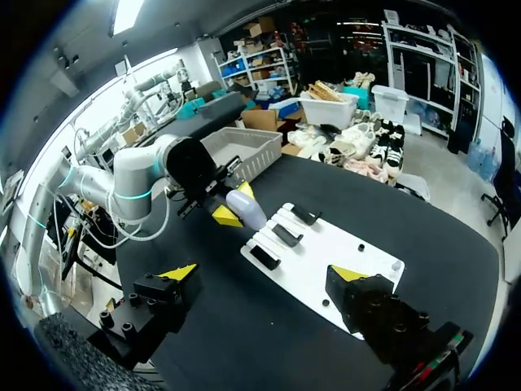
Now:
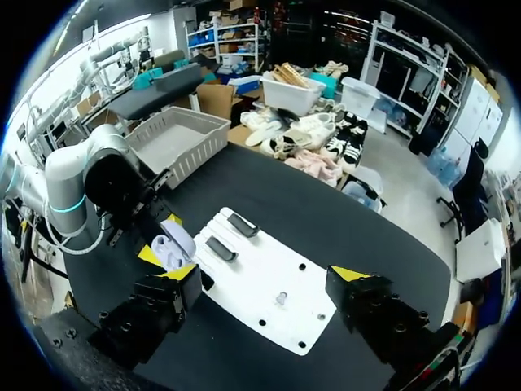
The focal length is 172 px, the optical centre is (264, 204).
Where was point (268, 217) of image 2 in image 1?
[325, 208]
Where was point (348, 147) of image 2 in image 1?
[389, 152]
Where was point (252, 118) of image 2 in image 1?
[299, 136]
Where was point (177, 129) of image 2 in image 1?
[231, 147]
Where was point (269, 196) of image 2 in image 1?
[324, 192]
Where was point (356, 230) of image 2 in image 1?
[405, 215]
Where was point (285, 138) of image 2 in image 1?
[331, 149]
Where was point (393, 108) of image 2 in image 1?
[425, 110]
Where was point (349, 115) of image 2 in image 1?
[385, 122]
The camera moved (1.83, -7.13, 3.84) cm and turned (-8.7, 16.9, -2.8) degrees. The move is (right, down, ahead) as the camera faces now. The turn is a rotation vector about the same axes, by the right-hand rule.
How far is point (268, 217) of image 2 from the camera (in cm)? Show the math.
Same point in image 1: (325, 208)
Lens distortion: small
With the camera's turn undone = (325, 208) rotated by (8.7, -16.9, 2.8) degrees = (272, 184)
Shift in y = 184 - 217 = -33 px
Pixels from centre = 184 - 204 = -20 px
Depth = (focal length * move down - pixels from centre * move ahead) / shift = (172 * (-7.13) - (-20) * 3.84) / (-33) = (-1226.36 - (-76.8)) / (-33) = -1149.56 / (-33) = 34.8 cm
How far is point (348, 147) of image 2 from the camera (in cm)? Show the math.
Same point in image 1: (389, 152)
Lens distortion: too large to triangulate
Depth by eye ~ 76.0 cm
